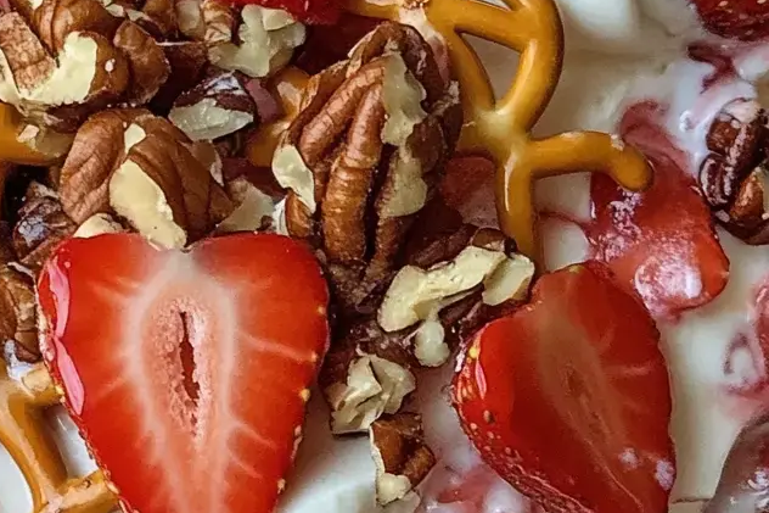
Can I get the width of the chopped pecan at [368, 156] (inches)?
0.7 in
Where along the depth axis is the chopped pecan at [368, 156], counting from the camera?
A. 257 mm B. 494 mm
A
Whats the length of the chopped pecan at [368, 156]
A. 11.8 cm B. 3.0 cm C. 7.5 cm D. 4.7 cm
B
